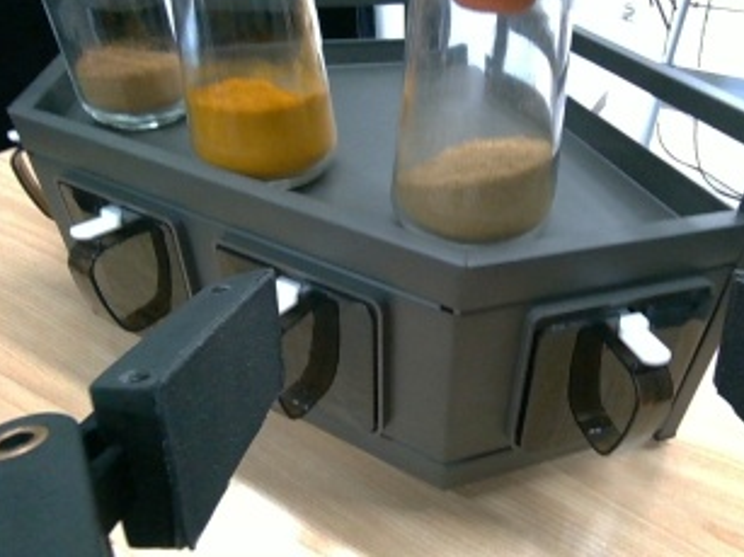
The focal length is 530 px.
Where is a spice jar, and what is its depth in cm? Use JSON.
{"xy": [490, 20], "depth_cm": 15.9}
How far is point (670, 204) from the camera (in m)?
0.251
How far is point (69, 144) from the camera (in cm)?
24.6
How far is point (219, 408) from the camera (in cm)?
7.7
